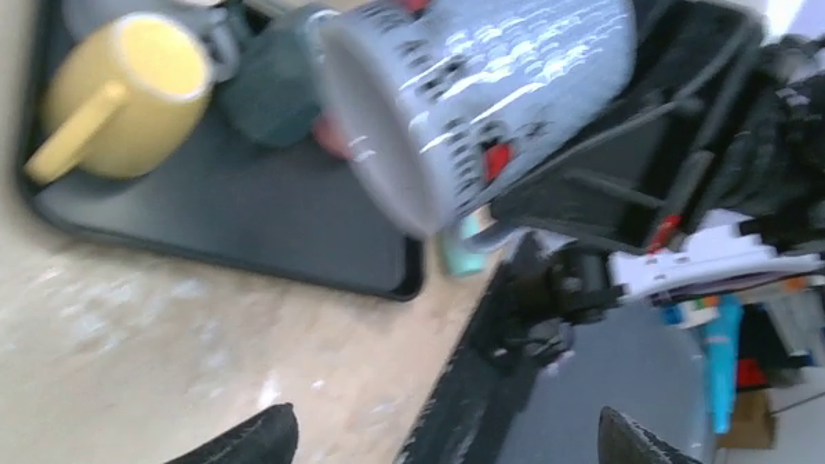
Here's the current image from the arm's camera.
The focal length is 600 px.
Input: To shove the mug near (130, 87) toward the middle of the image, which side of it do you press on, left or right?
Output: left
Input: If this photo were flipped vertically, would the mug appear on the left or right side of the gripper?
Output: left
